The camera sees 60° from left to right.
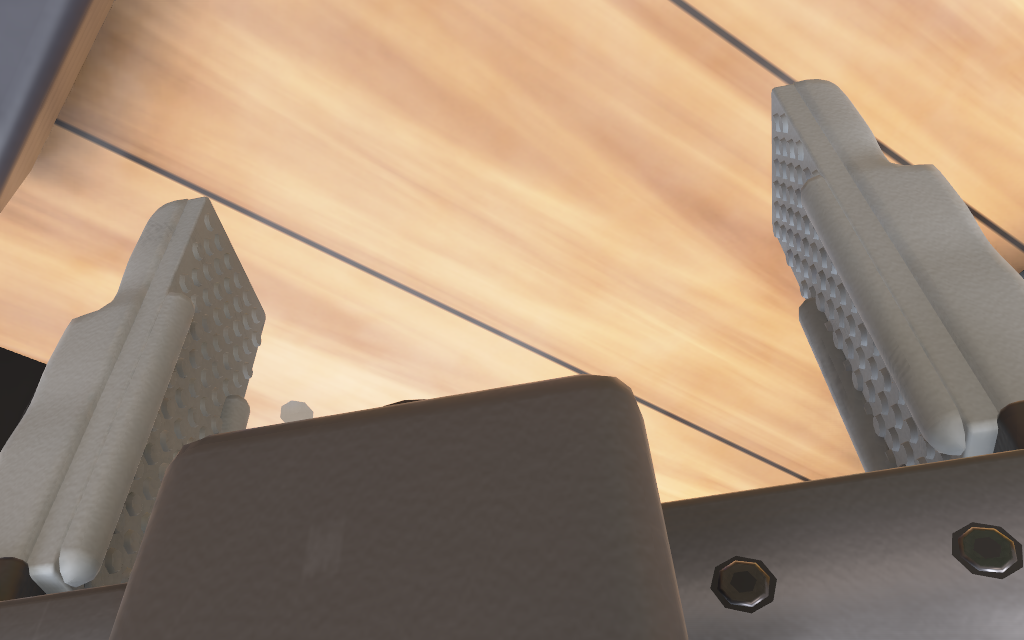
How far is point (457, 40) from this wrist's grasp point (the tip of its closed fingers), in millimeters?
138

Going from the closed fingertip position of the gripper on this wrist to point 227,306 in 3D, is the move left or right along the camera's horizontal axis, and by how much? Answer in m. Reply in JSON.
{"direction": "left", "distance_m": 0.046}

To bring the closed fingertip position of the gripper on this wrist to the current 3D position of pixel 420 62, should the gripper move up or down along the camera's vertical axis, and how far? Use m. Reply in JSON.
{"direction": "up", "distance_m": 0.062}

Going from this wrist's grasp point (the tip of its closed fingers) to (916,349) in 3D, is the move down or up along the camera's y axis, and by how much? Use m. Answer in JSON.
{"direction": "down", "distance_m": 0.022}

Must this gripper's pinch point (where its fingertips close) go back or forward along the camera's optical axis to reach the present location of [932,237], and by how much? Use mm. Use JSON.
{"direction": "back", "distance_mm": 50}

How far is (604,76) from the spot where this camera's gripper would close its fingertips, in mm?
145

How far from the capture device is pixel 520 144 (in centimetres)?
30.1

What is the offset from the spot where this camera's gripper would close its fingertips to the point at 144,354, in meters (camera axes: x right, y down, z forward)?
(-0.047, 0.024, -0.035)

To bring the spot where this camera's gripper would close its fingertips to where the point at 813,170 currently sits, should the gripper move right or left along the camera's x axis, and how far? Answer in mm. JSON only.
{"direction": "right", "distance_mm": 45}

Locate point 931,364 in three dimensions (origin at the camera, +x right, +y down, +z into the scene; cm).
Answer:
(4.4, 0.5, 9.4)

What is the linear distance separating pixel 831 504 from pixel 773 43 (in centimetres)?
24.0

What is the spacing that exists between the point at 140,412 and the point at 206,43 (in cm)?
19.2

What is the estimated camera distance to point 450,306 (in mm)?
344

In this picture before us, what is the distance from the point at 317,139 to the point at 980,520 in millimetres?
261

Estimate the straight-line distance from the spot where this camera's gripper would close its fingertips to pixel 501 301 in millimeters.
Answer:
187

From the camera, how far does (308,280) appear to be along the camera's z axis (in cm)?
33.4

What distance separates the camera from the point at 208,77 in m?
0.281

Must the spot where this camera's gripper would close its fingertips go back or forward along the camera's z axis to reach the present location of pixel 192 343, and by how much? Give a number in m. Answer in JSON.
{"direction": "back", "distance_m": 0.020}

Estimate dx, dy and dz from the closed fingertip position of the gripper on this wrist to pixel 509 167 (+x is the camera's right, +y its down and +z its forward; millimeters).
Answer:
(2, -33, 149)

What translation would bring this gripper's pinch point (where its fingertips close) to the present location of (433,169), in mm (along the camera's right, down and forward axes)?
(-24, -32, 148)
